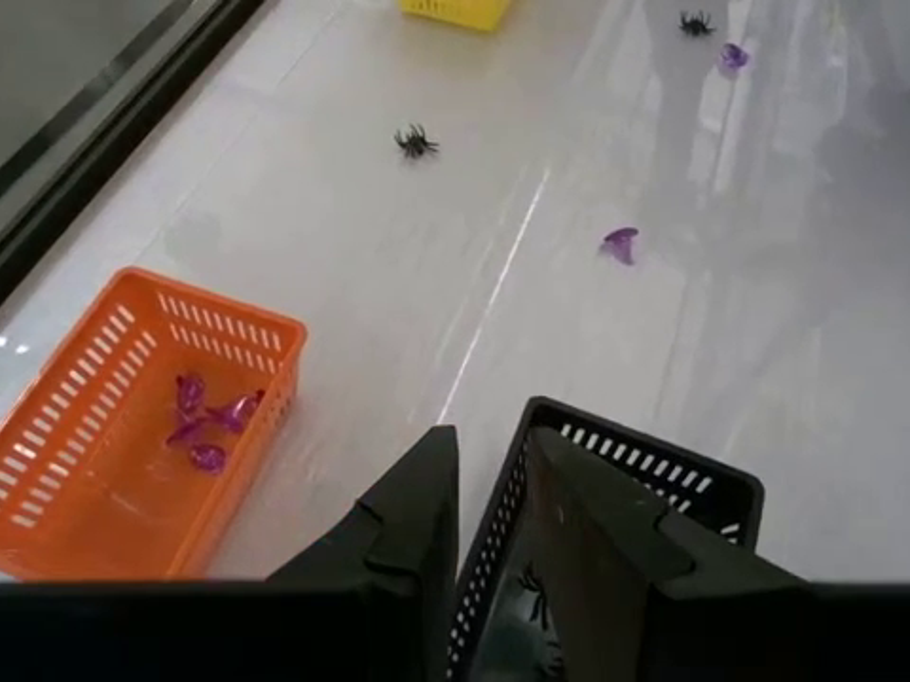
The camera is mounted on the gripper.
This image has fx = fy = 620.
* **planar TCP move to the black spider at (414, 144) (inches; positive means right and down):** (-1.1, -1.6)
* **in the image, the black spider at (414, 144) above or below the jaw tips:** above
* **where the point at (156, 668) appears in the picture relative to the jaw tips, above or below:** below
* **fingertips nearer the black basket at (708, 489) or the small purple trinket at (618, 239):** black basket
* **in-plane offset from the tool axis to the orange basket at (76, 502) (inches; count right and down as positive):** (-7.8, 5.1)
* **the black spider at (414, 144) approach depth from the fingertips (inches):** 14.8
